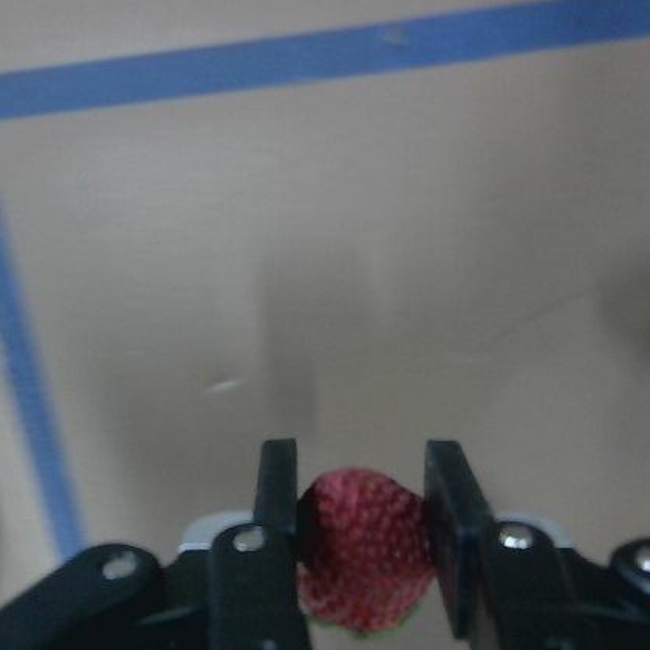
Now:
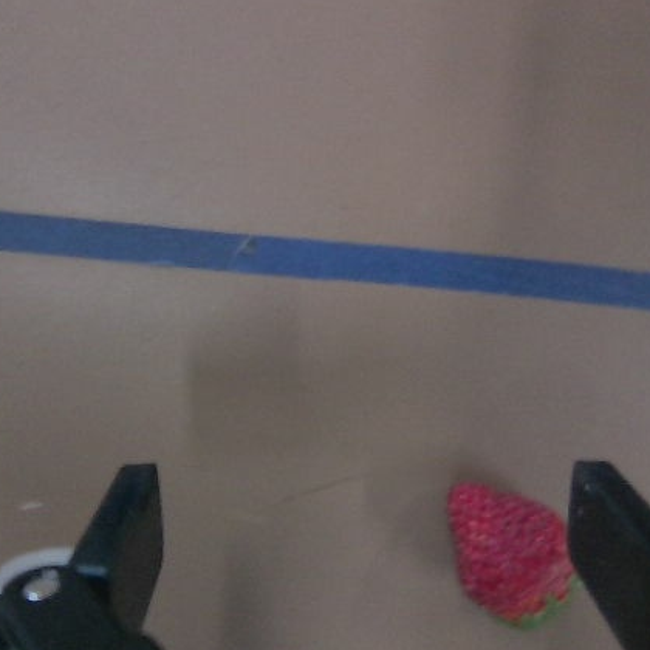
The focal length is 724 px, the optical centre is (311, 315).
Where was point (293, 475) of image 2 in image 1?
[504, 301]
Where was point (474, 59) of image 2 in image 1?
out of view
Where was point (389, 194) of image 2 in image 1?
out of view
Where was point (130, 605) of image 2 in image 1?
on the gripper
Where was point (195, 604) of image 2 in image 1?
[416, 464]
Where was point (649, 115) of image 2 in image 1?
out of view
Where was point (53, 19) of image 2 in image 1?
out of view
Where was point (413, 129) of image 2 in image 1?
out of view
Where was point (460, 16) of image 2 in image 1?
out of view
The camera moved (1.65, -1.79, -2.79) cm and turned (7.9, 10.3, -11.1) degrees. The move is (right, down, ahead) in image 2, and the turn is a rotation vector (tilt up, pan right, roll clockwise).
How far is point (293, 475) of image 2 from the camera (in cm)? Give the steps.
In image 1: (504, 301)
Lens distortion: small
Corrected for the turn = (504, 301) rotated by (-7.9, -10.3, 11.1) degrees = (361, 424)
Parallax in x = 361 - 293 = 68 px
Pixels from centre = 361 - 311 = 50 px
Depth = (focal length * move right - pixels from centre * move ahead) / parallax = (724 * 1.65 - 50 * (-2.79)) / 68 = (1194.6 - (-139.5)) / 68 = 1334.1 / 68 = 19.6 cm
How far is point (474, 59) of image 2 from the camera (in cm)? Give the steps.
In image 1: out of view, so can't triangulate
Estimated depth ≈ 17.8 cm
